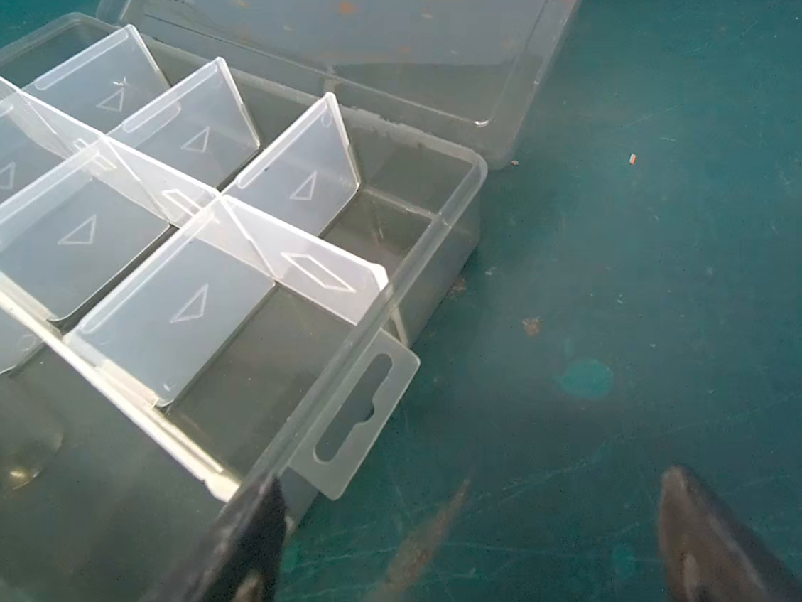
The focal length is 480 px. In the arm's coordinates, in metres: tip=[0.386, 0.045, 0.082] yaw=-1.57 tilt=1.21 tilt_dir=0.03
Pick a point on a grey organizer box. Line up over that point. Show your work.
Grey organizer box: pixel (121, 335)
Where the gripper would land: (469, 580)
Gap right in the picture ≈ -0.111 m
Gap up in the picture ≈ 0.056 m
Picture right, in the arm's axes = (cos(yaw), sin(yaw)) = (cos(-1.57), sin(-1.57)) = (0.001, -1.000)
Picture up, in the arm's axes = (-sin(yaw), cos(yaw)) = (1.000, 0.001)
Move = gap right × picture right + gap up × picture up = -0.111 × (0.001, -1.000) + 0.056 × (1.000, 0.001) = (0.056, 0.111) m
Target = tip + move = (0.386, 0.045) + (0.056, 0.111) = (0.442, 0.156) m
Length of the move = √(0.056² + 0.111²) = 0.124 m
Lined up before the move (within 0.02 m)? 0.124 ≥ 0.02, so no
